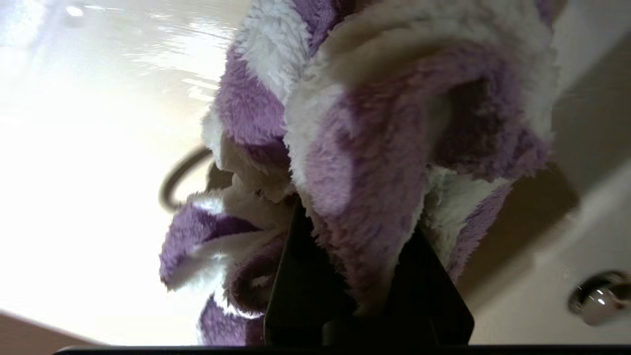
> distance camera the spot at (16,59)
14.1 centimeters
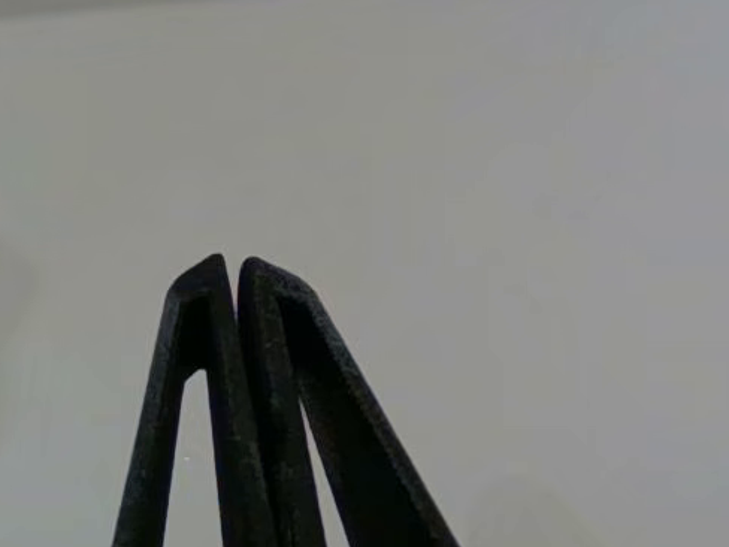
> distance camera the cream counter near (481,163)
31.5 centimeters
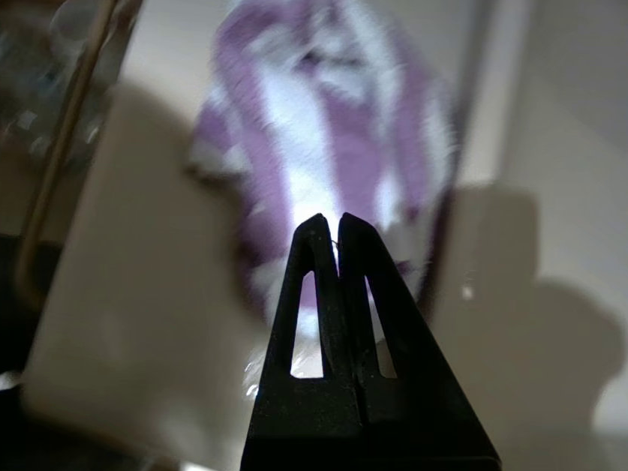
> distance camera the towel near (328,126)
21.8 centimeters
